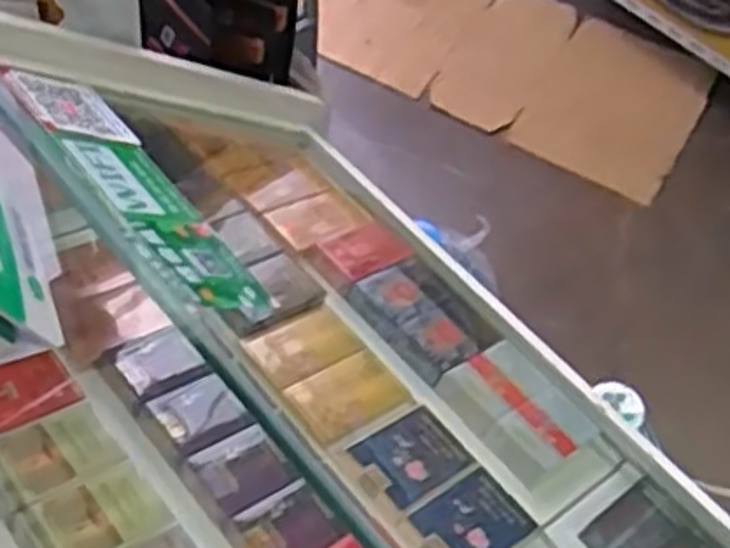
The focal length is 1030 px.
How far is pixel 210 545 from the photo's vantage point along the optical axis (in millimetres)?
663

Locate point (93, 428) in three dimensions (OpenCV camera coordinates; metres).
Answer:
(-0.181, 0.103, 0.688)

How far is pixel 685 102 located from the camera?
1.791m

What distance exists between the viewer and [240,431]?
0.740 m

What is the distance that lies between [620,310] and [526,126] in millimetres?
359

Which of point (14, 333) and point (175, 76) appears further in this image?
point (175, 76)

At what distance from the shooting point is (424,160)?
67.14 inches

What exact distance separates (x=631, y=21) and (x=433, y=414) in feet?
3.951

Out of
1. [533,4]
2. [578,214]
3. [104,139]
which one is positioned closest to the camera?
[104,139]

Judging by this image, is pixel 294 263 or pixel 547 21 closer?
pixel 294 263

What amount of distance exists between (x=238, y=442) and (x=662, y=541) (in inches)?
12.97

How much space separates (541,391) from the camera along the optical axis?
874 mm

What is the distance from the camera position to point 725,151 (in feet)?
5.752

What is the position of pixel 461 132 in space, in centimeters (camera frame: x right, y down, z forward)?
(16.2, -24.0, 174.0)

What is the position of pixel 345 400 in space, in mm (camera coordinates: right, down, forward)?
(-15, 97, 803)

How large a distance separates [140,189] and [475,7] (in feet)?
4.406

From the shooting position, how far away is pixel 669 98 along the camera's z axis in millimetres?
1790

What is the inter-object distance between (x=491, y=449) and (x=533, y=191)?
93.3 centimetres

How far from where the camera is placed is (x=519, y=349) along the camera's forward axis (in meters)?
0.896

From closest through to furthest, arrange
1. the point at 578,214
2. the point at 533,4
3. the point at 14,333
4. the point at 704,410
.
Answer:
1. the point at 14,333
2. the point at 704,410
3. the point at 578,214
4. the point at 533,4

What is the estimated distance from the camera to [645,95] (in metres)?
1.789

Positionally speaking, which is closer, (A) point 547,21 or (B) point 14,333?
(B) point 14,333

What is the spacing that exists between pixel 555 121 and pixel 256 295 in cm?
119.3
